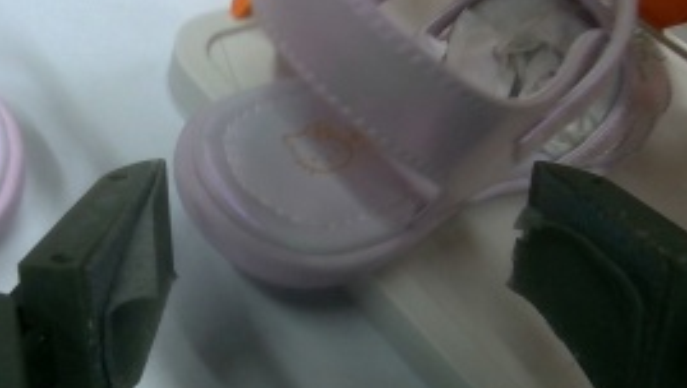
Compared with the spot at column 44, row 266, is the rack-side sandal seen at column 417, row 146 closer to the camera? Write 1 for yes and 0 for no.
0

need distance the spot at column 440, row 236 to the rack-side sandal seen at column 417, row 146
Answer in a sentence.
Going straight from the spot at column 440, row 236 to the rack-side sandal seen at column 417, row 146 covers 52mm.

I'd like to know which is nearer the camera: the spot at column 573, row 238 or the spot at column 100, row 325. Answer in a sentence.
Of the spot at column 573, row 238 and the spot at column 100, row 325, nearest the camera position is the spot at column 100, row 325.

